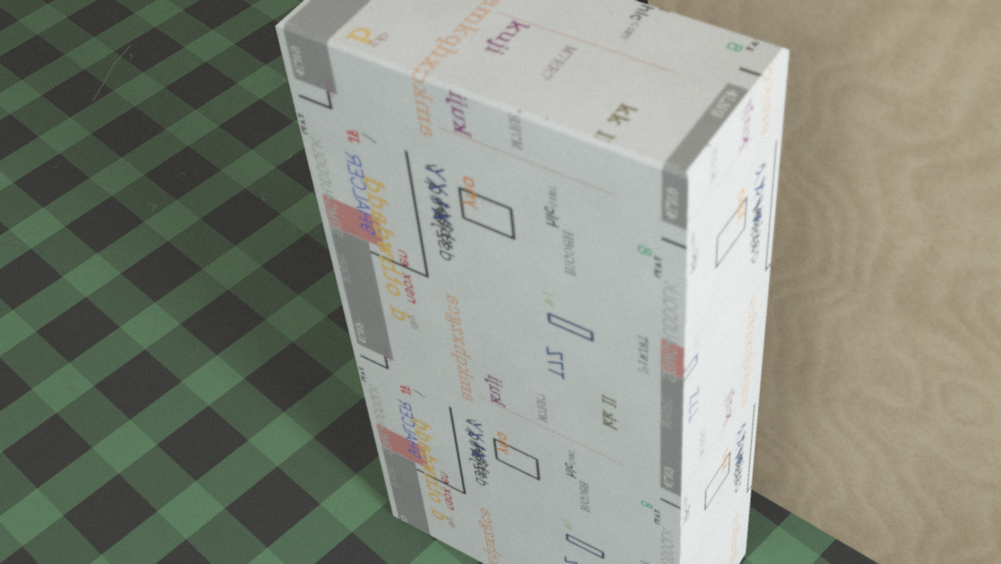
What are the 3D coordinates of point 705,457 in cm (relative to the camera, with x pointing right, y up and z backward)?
(4.3, -3.7, -30.5)

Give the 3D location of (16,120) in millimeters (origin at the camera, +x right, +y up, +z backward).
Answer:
(-171, 57, -515)

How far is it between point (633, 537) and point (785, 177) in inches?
3.41

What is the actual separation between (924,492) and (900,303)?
5.9 cm

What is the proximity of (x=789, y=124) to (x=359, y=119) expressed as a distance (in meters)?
0.086

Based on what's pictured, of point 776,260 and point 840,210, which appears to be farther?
point 776,260

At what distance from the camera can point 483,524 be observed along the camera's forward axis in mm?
362

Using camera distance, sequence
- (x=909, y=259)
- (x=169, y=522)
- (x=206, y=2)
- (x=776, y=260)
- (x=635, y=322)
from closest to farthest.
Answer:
(x=635, y=322)
(x=909, y=259)
(x=776, y=260)
(x=169, y=522)
(x=206, y=2)

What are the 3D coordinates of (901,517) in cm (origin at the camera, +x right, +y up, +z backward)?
(9.7, -5.7, -35.1)

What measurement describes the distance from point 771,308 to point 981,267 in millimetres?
61

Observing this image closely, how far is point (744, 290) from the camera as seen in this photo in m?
0.284

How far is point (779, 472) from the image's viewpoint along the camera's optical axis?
0.374m

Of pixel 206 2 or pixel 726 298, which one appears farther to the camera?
pixel 206 2

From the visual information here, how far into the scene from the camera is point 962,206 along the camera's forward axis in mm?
274

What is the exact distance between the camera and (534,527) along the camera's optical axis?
34.7cm

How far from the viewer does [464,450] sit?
0.341 m

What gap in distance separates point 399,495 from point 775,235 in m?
0.126

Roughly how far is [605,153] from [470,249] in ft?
0.165

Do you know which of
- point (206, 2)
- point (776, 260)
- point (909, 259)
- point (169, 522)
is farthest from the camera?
point (206, 2)

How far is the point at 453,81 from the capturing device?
253mm

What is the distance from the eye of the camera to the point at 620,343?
0.903 ft

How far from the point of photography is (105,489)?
1.326 ft
